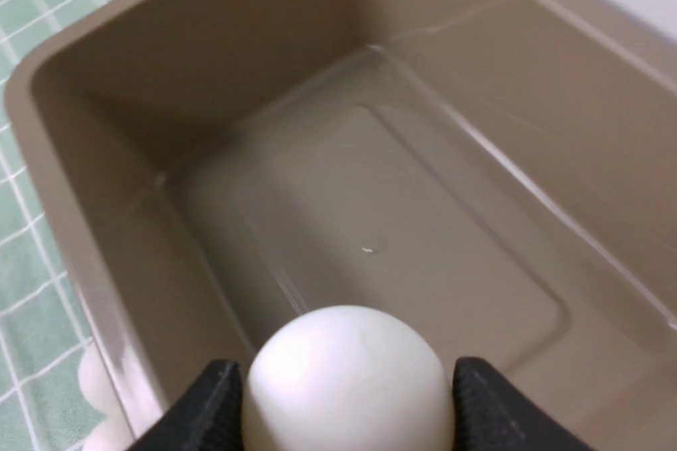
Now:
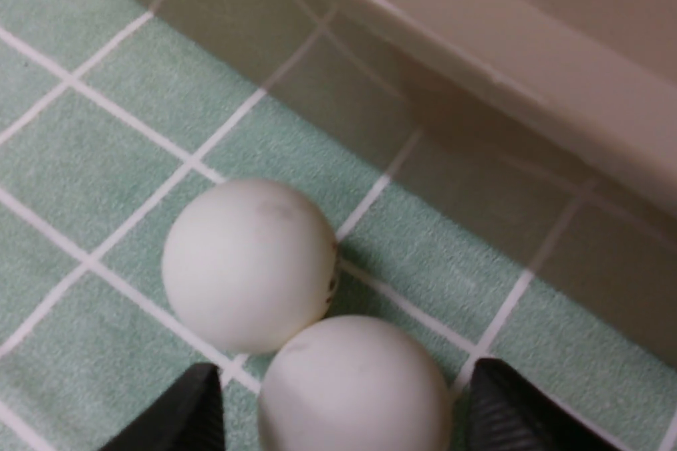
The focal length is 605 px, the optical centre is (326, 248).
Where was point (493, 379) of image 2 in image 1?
on the gripper
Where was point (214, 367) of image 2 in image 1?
on the gripper
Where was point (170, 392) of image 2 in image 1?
on the gripper
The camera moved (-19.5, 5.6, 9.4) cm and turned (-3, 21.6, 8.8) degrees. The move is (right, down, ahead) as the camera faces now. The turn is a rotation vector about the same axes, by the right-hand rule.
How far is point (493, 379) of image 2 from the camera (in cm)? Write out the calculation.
In image 1: it moves with the camera, so can't triangulate
Depth ≈ 10.4 cm
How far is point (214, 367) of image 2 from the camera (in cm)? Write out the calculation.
In image 1: it moves with the camera, so can't triangulate
Depth ≈ 11.3 cm
